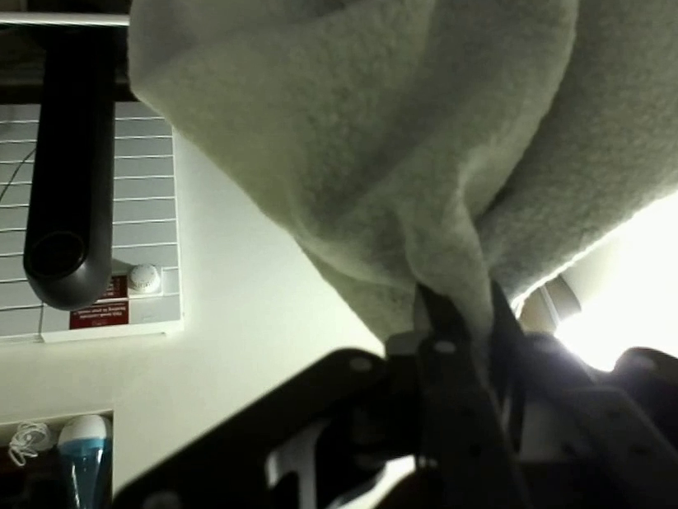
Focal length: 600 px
> I'd like to know which is nearer the camera: the jersey located at (390,129) or pixel (325,332).
a: the jersey located at (390,129) b: pixel (325,332)
a
> I'd like to know which is nearer the camera: pixel (404,385) or pixel (144,438).
a: pixel (404,385) b: pixel (144,438)
a
> I'd like to know which is nearer the camera: pixel (322,430) or pixel (194,327).
a: pixel (194,327) b: pixel (322,430)
b
> Checking: how far is pixel (255,231) from my camera right now?
a: 5.2 feet b: 8.0 feet c: 3.4 feet d: 2.2 feet
a
> How far from the camera would you say pixel (123,229) is?
a: 12.4 feet b: 4.9 feet c: 19.7 feet d: 7.8 feet
b
> Give the 3D distance separating the jersey located at (390,129) and pixel (144,438).
a: 4.3 feet b: 2.7 feet c: 11.0 feet d: 6.8 feet
a
